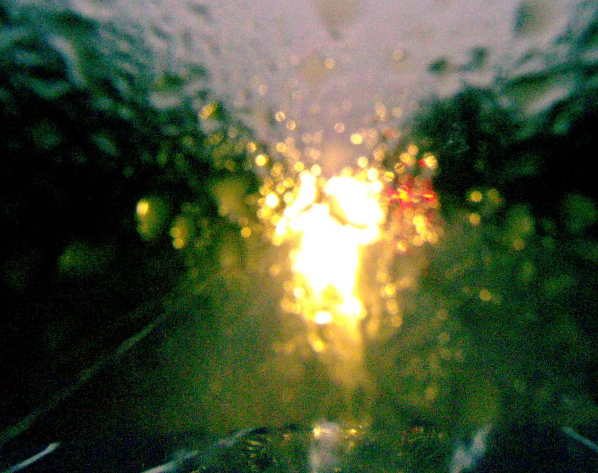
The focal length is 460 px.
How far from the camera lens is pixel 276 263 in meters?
10.5

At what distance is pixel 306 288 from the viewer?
7843 millimetres

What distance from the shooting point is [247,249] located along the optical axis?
13.4 m

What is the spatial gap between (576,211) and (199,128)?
32.4m

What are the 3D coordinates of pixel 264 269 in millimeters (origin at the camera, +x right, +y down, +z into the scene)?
(-685, 653, 9668)

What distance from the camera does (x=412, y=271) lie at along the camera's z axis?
9053 millimetres

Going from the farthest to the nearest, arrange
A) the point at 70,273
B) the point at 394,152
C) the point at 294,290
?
the point at 394,152, the point at 70,273, the point at 294,290

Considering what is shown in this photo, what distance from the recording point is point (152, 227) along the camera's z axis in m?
20.1

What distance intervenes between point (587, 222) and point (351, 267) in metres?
11.2

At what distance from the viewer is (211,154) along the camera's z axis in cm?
3321

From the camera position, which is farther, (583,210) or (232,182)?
(232,182)

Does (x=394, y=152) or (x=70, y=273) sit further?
(x=394, y=152)

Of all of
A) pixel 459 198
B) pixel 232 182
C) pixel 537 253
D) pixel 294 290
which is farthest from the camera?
pixel 232 182

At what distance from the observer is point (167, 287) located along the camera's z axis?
27.7 ft

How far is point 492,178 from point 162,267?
23827 mm

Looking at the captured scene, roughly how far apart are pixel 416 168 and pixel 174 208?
4092cm

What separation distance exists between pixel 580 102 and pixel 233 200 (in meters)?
21.5

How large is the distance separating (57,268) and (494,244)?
1162 cm

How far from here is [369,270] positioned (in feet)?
30.0

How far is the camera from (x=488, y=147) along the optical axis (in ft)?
89.6

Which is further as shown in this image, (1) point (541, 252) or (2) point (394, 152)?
(2) point (394, 152)

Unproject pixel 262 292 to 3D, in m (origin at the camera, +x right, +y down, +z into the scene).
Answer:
(-0.59, 0.91, 7.81)

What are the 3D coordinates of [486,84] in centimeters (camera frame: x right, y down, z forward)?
(1794, -1445, 4207)
